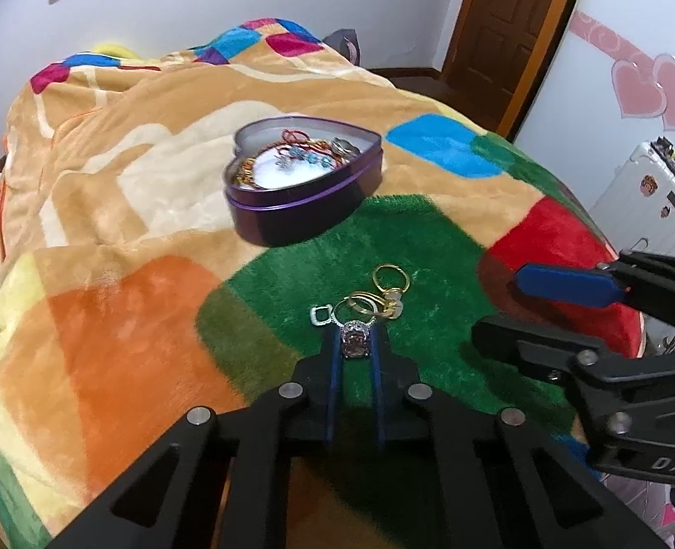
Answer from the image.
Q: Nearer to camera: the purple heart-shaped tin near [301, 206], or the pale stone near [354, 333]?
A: The pale stone.
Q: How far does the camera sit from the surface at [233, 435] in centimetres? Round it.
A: 7 cm.
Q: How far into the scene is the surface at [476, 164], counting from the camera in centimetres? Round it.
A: 22 cm.
